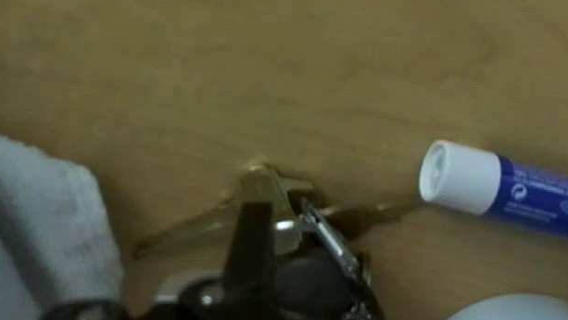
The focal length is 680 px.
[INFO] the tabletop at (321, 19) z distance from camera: 19 cm
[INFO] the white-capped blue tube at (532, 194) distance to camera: 20 cm
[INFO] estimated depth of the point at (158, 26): 19 cm
